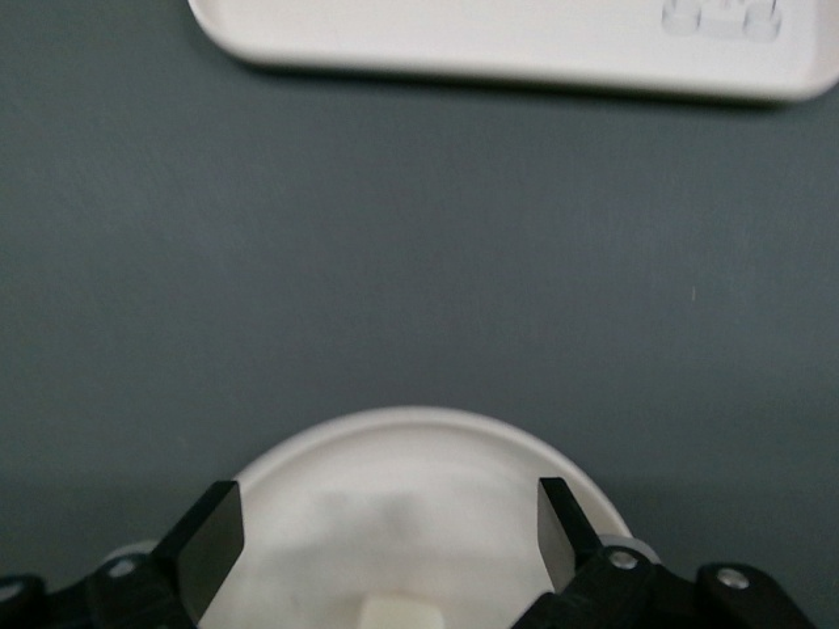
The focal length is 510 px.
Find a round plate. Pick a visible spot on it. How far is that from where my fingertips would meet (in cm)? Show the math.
Where the fingertips would meet: at (391, 512), depth ≈ 16.4 cm
Round plate: at (400, 501), depth ≈ 21.8 cm
Forward = object depth − fingertip depth = 21.8 − 16.4 = 5.4 cm
Right of the fingertips ≈ 0.0 cm
Down from the fingertips ≈ 1.5 cm
Distance = √(forward² + right² + down²) = √(5.4² + 0.0² + 1.5²) = 5.6 cm
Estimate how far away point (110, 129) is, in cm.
22.2
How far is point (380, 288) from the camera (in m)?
0.228
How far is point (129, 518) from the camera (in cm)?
21.7
